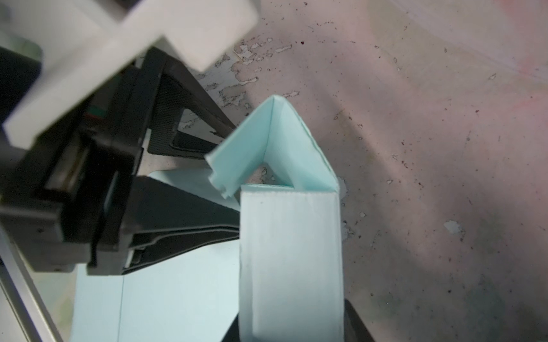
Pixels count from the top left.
The point at (412, 222) lies at roughly 17.1cm from the camera.
The point at (402, 243) lies at roughly 16.8cm from the camera.
The picture puts the point at (280, 114) at a depth of 9.6cm.
The depth of the point at (524, 21) exceeds that of the point at (176, 327) by 3.8cm.
